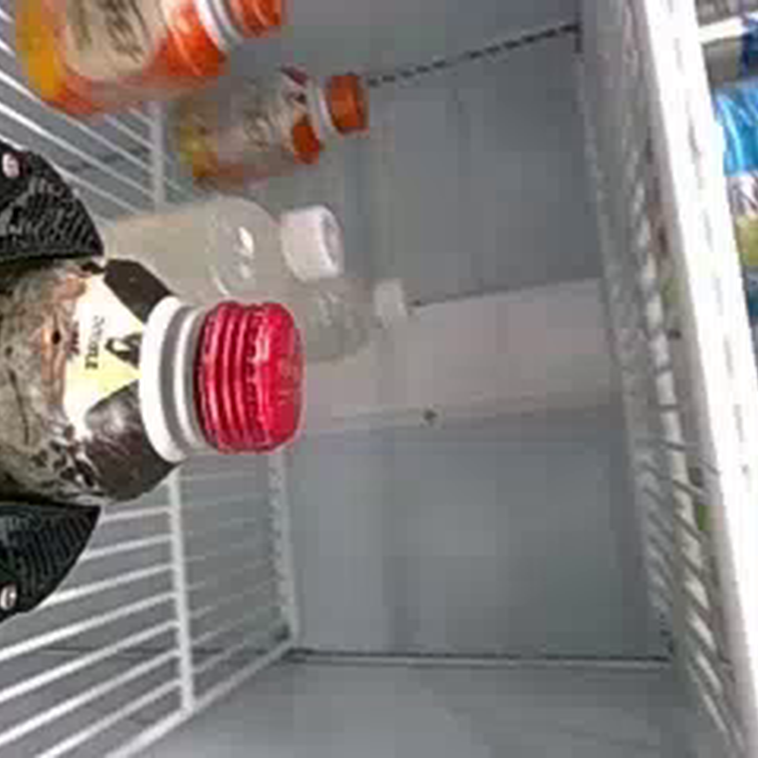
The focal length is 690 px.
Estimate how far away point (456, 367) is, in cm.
54.7
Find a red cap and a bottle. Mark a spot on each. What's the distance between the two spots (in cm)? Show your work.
Red cap: at (247, 380), depth ≈ 16.8 cm
Bottle: at (7, 380), depth ≈ 16.0 cm
Gap in the image plane ≈ 5.6 cm
Depth gap = 16.8 - 16.0 = 0.8 cm
Total distance = sqrt(gap in the image plane^2 + depth gap^2) = sqrt(5.6^2 + 0.8^2) = 5.7 cm
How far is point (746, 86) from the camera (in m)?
0.230
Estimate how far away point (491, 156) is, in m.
0.551
